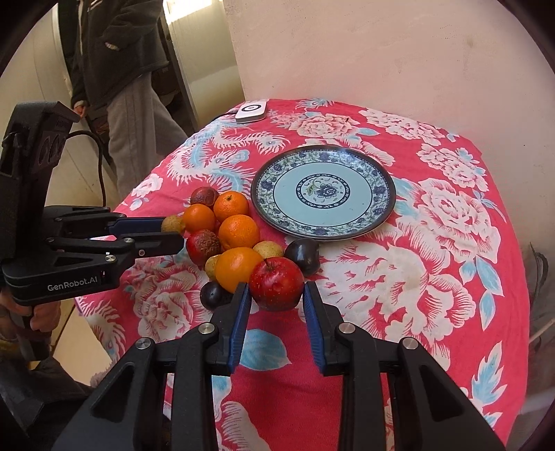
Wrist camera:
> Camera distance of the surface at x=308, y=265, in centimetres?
About 15 centimetres
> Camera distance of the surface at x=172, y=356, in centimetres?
About 6 centimetres
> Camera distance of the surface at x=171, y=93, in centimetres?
About 224 centimetres
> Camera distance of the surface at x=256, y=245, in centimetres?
About 16 centimetres
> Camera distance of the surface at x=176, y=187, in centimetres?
About 27 centimetres
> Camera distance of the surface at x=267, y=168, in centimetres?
About 24 centimetres
